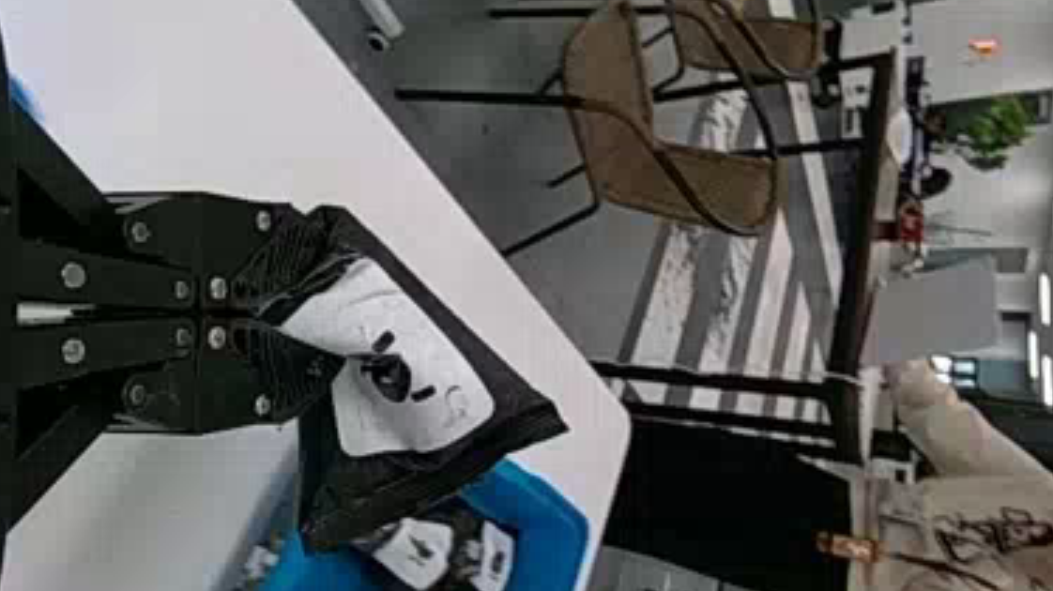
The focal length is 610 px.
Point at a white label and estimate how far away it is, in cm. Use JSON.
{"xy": [415, 553], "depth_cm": 44.2}
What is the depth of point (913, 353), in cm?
119.6
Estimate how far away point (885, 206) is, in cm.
161.8
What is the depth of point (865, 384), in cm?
133.4
